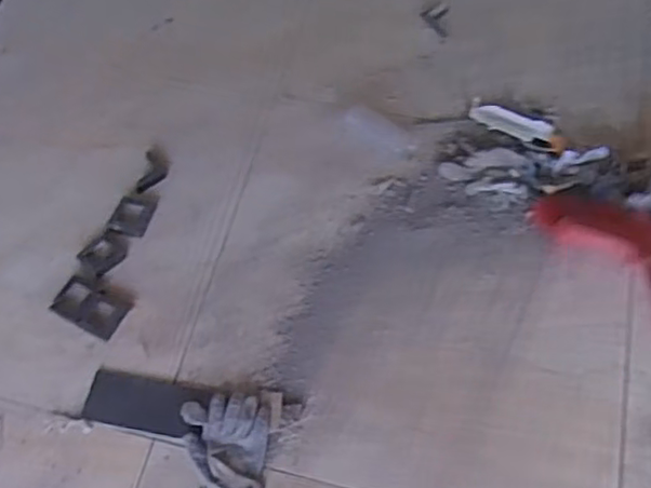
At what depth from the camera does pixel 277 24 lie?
1484 mm

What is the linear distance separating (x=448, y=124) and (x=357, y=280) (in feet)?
1.233

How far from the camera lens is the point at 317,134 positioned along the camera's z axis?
139.1cm

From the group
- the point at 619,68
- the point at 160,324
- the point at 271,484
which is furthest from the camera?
the point at 619,68

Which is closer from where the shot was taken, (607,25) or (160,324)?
(160,324)

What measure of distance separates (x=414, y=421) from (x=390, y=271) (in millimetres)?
277

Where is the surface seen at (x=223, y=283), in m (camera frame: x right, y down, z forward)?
(-0.192, 0.074, 1.299)

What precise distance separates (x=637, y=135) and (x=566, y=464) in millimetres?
641

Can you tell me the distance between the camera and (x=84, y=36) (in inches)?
58.02

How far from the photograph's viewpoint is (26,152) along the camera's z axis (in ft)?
4.561

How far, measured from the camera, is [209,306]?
127.9cm

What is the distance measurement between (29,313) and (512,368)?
866mm

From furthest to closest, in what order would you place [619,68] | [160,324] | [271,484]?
[619,68], [160,324], [271,484]

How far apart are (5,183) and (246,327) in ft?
1.860

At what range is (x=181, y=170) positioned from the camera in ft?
4.491

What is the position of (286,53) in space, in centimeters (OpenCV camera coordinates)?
(-8.4, -40.4, 146.5)

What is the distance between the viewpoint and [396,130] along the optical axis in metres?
1.400

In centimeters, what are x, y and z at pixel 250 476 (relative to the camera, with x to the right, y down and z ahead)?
(-12.4, 38.6, 114.4)

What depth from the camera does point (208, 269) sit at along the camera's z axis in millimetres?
1309

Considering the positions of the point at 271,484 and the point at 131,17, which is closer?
the point at 271,484

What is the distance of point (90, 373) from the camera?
4.018 feet

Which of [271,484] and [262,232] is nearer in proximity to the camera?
[271,484]

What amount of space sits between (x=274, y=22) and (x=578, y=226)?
2.477 ft
